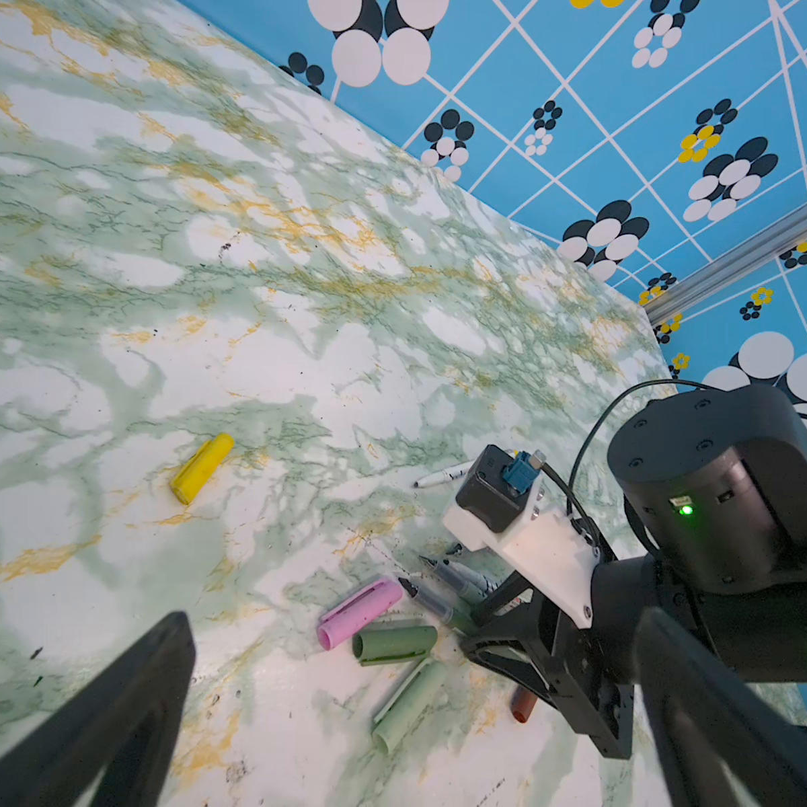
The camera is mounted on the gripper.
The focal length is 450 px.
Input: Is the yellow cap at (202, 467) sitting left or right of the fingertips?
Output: left
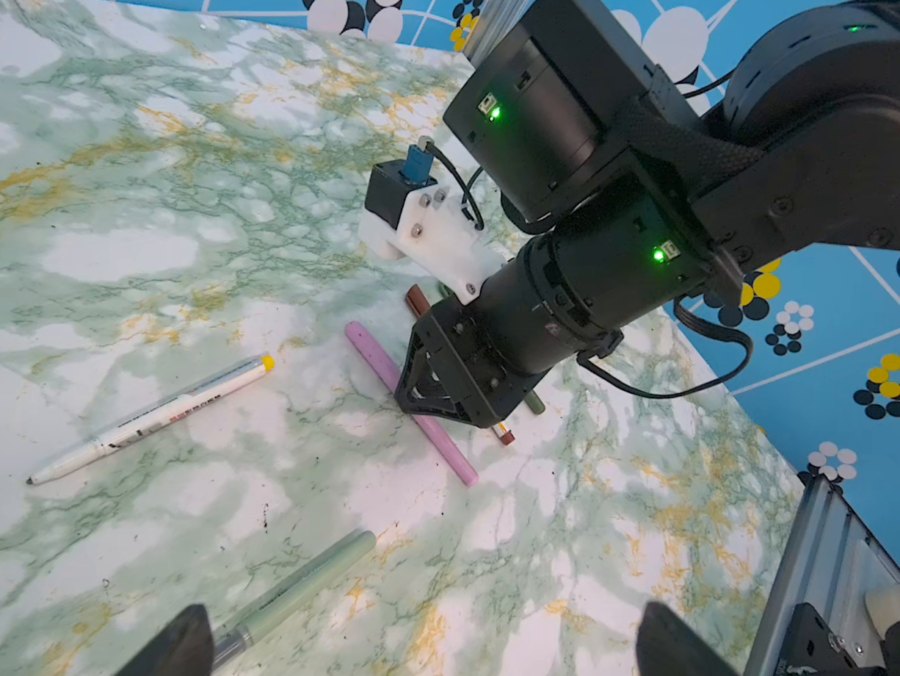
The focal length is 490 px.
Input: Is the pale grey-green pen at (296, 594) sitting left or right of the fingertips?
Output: left
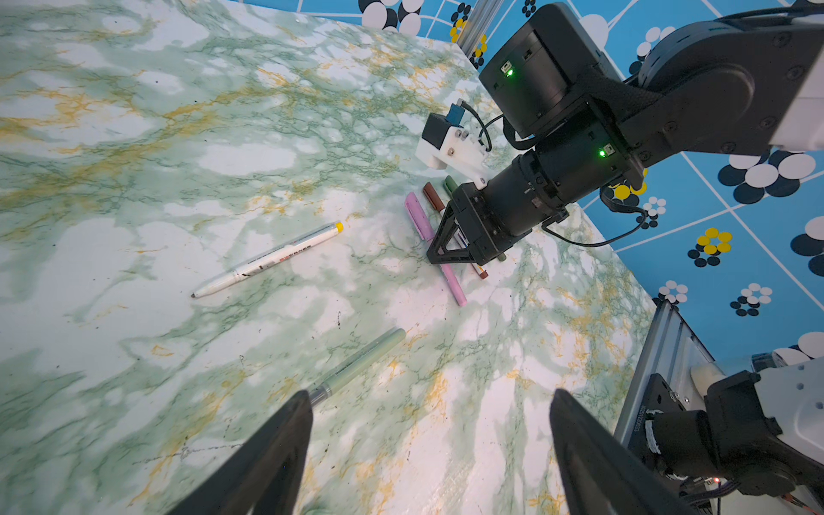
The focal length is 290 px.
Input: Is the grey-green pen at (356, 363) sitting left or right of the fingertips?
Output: left
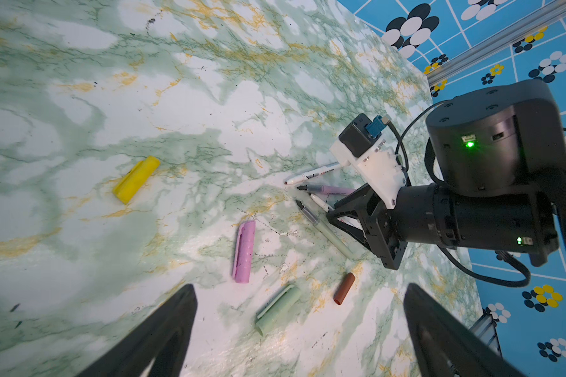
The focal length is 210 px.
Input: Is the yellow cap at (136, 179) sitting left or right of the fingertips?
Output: left
